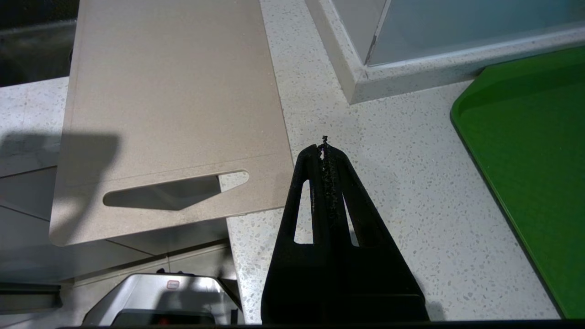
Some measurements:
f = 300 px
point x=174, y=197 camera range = 31 centimeters.
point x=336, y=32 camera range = 32 centimeters.
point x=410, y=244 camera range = 28 centimeters.
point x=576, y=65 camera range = 36 centimeters.
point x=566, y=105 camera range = 36 centimeters.
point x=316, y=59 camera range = 36 centimeters.
